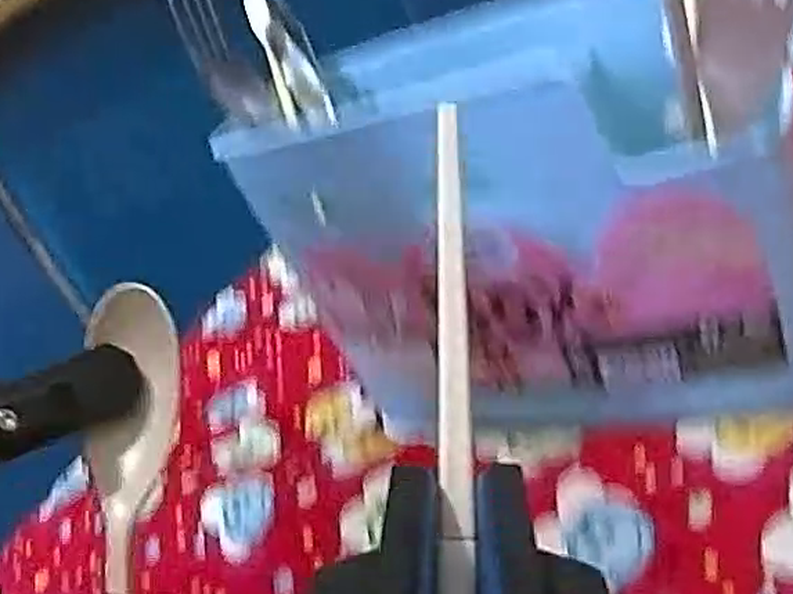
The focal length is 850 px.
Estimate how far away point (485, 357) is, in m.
0.29
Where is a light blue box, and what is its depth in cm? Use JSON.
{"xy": [649, 280], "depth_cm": 24.5}
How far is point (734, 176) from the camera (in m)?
0.22
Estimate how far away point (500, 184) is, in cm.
24.2
